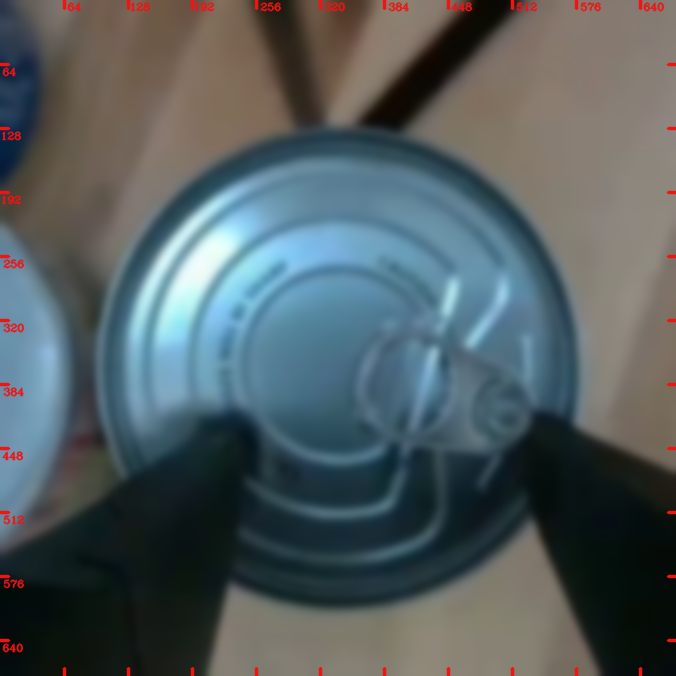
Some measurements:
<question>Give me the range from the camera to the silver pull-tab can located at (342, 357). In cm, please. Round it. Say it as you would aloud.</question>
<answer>eleven centimetres</answer>
